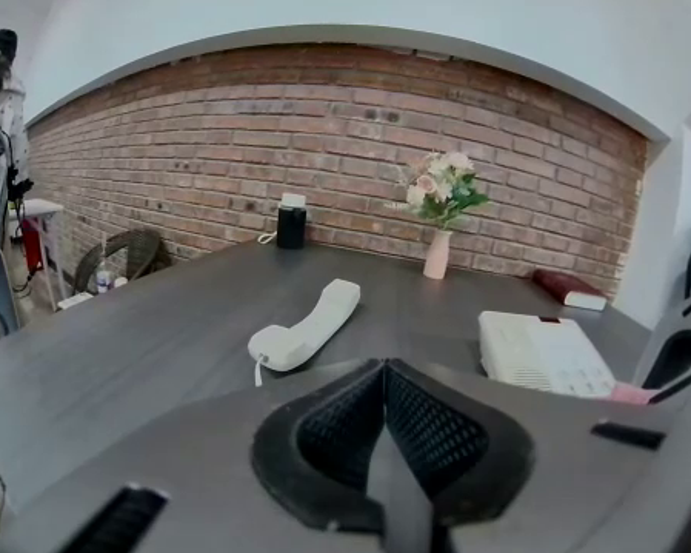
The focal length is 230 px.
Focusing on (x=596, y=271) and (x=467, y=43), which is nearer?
(x=467, y=43)

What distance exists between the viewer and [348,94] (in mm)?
601

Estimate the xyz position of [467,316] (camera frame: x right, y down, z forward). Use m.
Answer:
(0.225, 0.081, 0.400)

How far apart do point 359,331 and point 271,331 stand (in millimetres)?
136

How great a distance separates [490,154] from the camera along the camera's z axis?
56.9 centimetres

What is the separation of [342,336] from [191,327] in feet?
0.661

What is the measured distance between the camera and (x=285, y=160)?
715 mm

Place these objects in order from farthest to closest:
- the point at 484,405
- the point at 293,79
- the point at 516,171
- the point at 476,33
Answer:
the point at 293,79
the point at 516,171
the point at 476,33
the point at 484,405

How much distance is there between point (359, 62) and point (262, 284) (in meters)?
0.726

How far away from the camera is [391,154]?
2.096 feet

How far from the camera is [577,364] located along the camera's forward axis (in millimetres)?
184

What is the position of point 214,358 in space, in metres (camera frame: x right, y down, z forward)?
(-0.147, 0.094, 0.248)

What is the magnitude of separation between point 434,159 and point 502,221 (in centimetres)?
37.9

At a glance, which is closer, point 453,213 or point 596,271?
point 453,213

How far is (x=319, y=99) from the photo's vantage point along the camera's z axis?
624 millimetres

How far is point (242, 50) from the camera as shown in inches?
23.75

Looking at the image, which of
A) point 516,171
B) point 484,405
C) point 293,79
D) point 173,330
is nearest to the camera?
point 484,405

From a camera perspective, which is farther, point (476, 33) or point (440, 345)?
point (476, 33)

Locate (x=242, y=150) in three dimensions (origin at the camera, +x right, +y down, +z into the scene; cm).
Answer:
(-38.3, -43.6, 73.3)

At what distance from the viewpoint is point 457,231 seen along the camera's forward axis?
672 mm

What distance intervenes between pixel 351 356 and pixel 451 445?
0.225 m

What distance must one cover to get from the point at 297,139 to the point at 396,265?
522 millimetres

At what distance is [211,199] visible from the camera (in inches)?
32.16
